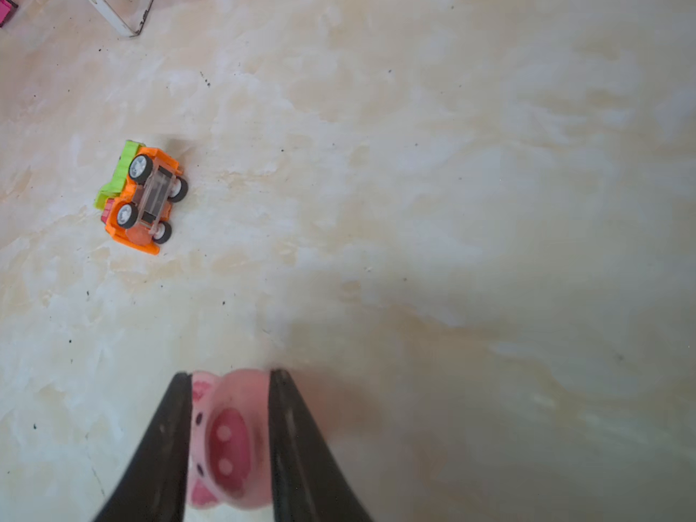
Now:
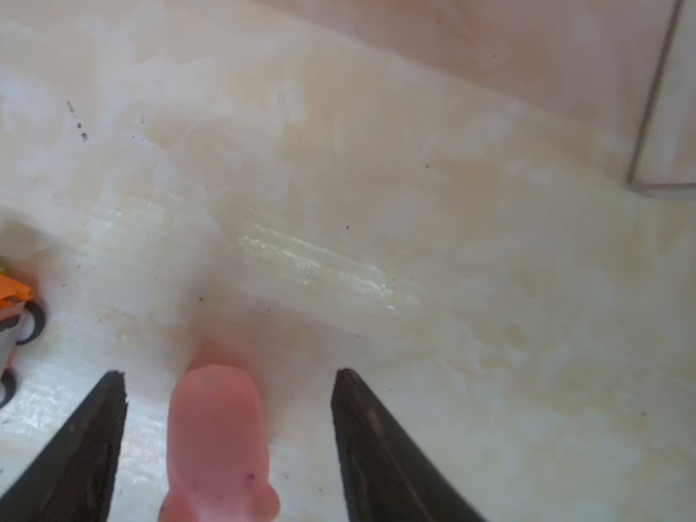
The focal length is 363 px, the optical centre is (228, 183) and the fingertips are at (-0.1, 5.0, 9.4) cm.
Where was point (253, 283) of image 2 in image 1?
[320, 130]
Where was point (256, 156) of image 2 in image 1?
[312, 55]
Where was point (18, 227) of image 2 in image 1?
[175, 141]
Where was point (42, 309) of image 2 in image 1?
[186, 181]
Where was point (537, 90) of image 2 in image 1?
out of view
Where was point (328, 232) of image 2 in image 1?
[374, 79]
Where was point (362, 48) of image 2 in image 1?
out of view
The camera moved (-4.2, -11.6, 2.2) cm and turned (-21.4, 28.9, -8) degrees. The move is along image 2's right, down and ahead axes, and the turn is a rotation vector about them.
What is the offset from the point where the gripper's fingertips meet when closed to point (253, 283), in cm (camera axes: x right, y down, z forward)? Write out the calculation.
Same point in image 1: (320, 130)
Lens distortion: small
Without the rotation = (320, 130) rotated by (21.4, -28.9, 8) degrees = (149, -24)
Parallax in y = -24 - 283 = -307 px
Pixels from centre = -24 - 183 = -207 px
Depth = (focal length * move down - pixels from centre * move ahead) / parallax = (363 * (-11.6) - (-207) * 2.2) / (-307) = (-4210.8 - (-455.4)) / (-307) = -3755.4 / (-307) = 12.2 cm
Right of the camera: about 0.9 cm
Down from the camera: about 3.2 cm
Offset = (right, down, depth) - fingertips = (0.9, 3.2, 12.2) - (-0.1, 5.0, 9.4) = (1.0, -1.8, 2.8) cm
Would the fingertips close on that exact spot? no
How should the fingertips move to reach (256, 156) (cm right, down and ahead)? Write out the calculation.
Same point in image 1: (312, 55)
Lens distortion: small
Without the rotation = (312, 55) rotated by (21.4, -28.9, 8) degrees = (154, -129)
Parallax in y = -129 - 156 = -285 px
Pixels from centre = -129 - 183 = -312 px
Depth = (focal length * move down - pixels from centre * move ahead) / parallax = (363 * (-11.6) - (-312) * 2.2) / (-285) = (-4210.8 - (-686.4)) / (-285) = -3524.4 / (-285) = 12.4 cm
Right of the camera = (x - centre x) * depth / focal length = (256 - 228) * 12.4 / 363 = 1.0 cm
Down from the camera = (y - centre y) * depth / focal length = (156 - 183) * 12.4 / 363 = -0.9 cm
Offset = (right, down, depth) - fingertips = (1.0, -0.9, 12.4) - (-0.1, 5.0, 9.4) = (1.1, -5.9, 3.0) cm
Would the fingertips close on that exact spot? no
